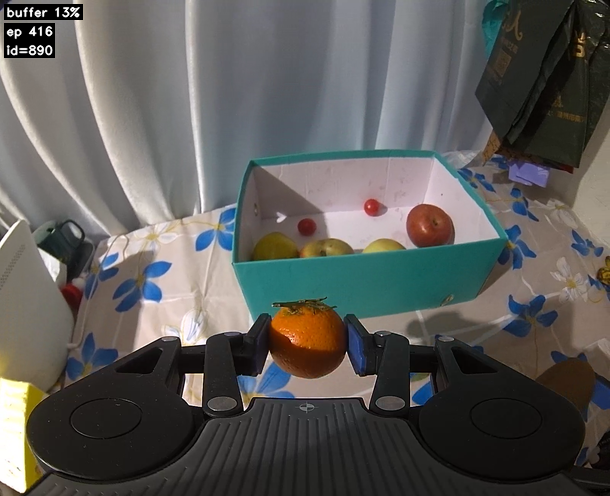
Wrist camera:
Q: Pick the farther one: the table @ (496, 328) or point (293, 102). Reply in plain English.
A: Point (293, 102) is deeper.
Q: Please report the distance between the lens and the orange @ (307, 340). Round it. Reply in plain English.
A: Maybe 12 cm.
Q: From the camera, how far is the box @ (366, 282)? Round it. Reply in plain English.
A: Around 27 cm.
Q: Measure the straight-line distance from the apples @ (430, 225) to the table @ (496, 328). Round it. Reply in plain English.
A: ~16 cm
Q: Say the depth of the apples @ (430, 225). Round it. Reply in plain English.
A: Maybe 36 cm.
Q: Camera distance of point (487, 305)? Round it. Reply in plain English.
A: Its depth is about 31 cm.
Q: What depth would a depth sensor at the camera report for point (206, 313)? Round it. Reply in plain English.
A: 33 cm, roughly.
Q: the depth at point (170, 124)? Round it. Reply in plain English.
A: Roughly 36 cm.
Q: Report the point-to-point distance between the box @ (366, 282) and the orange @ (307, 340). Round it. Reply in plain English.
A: Just about 16 cm.
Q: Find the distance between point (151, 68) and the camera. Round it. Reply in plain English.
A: About 29 cm from the camera.
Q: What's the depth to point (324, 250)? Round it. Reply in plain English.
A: The depth is 32 cm.
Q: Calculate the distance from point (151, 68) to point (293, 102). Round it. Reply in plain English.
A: Close to 23 cm.
